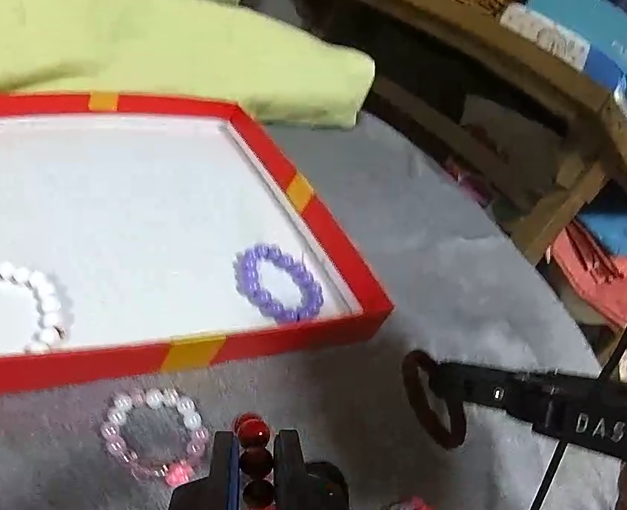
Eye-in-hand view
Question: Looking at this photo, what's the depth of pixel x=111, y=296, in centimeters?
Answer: Looks like 21.4 centimeters.

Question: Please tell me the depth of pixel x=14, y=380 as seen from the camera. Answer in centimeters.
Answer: Somewhere near 14.8 centimeters.

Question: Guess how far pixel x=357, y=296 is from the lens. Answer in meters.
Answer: Somewhere near 0.288 meters.

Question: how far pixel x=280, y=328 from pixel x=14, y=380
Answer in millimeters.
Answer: Around 124 millimeters, point to point.

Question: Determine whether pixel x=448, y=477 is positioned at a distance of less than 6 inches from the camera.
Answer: No.

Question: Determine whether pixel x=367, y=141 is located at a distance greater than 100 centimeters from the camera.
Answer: No.

